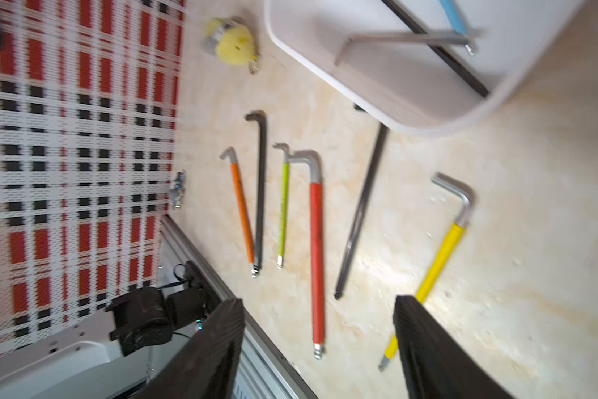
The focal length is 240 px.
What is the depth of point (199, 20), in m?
0.528
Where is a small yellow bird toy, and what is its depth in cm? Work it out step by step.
Pixel: (230, 42)
Edges: (205, 28), (257, 56)
Size in pixels = sqrt((257 - 205)^2 + (56 - 28)^2) = 59 px
True size ≈ 8.3 cm
Depth = focal length * true size / size in pixels = 240 * 8.3 / 59 = 33.8 cm
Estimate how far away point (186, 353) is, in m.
0.069
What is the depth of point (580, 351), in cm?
15.4
